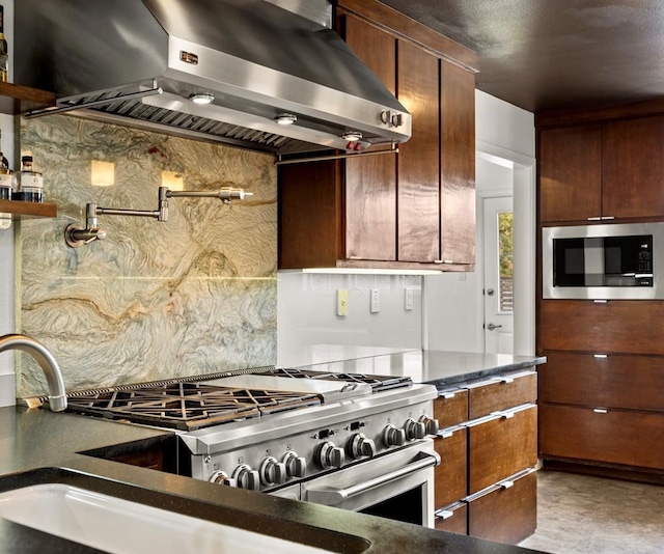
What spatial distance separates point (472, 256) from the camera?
12.8 ft

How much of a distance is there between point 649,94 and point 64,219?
3690 millimetres

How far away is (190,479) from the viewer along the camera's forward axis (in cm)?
138

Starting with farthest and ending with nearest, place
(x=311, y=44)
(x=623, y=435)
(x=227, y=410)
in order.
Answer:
(x=623, y=435), (x=311, y=44), (x=227, y=410)

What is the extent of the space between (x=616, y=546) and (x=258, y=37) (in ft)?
9.38

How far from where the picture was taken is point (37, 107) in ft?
7.41

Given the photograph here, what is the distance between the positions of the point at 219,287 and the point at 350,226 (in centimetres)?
55

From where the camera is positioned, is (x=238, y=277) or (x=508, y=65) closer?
(x=238, y=277)

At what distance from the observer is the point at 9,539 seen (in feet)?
3.41

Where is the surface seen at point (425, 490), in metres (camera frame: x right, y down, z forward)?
(0.32, 0.73, 2.76)

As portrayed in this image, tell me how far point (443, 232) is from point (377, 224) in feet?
1.83

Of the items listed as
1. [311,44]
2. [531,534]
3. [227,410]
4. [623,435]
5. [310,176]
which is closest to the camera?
[227,410]

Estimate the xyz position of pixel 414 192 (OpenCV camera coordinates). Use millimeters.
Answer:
(355, -364, 3457)

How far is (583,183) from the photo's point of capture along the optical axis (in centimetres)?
512

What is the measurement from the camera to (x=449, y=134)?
3.71m

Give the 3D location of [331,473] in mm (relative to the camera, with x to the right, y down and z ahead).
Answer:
(-1, 564, 2303)

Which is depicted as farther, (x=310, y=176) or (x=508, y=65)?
(x=508, y=65)

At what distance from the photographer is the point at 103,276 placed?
99.4 inches

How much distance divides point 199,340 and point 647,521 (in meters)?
2.68

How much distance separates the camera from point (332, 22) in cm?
304

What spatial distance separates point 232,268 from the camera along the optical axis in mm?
3002

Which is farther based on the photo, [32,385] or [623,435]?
[623,435]

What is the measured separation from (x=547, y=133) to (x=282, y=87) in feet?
11.2
